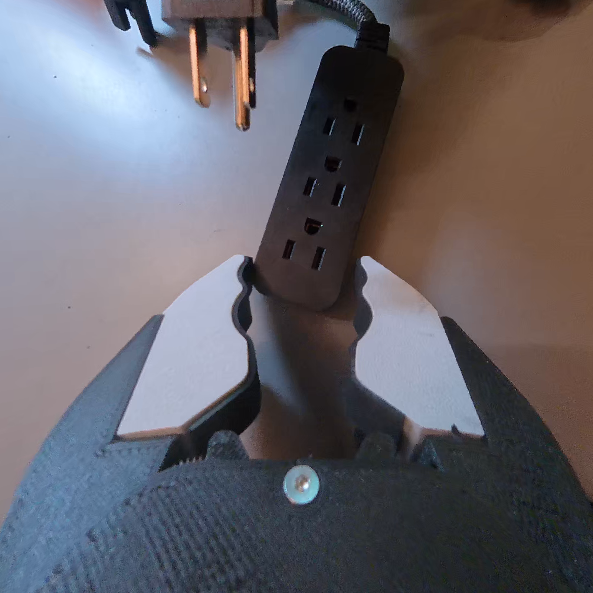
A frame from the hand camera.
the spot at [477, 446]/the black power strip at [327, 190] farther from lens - The black power strip at [327, 190].
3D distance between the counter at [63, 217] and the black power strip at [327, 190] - 15.0 cm.
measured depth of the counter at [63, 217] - 16.8 cm.
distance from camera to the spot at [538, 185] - 13.7 cm.
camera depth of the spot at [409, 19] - 15.0 cm.
